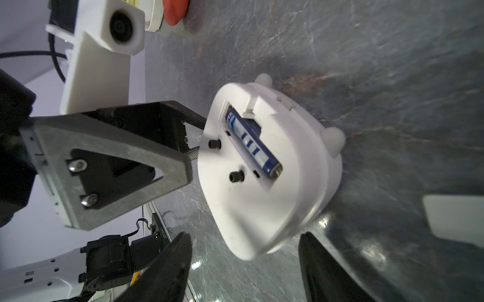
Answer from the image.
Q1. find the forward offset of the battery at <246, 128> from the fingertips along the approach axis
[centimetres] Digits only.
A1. 2.8

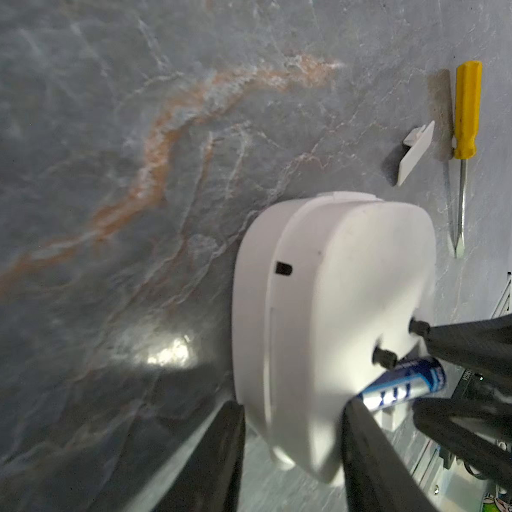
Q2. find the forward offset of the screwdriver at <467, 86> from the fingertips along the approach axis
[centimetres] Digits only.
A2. 18.5

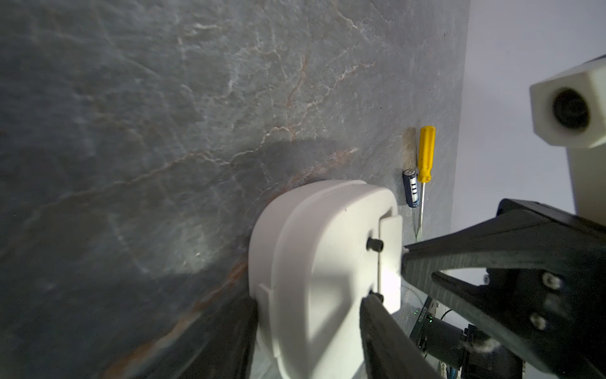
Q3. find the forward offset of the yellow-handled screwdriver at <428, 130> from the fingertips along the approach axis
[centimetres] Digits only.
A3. 19.7

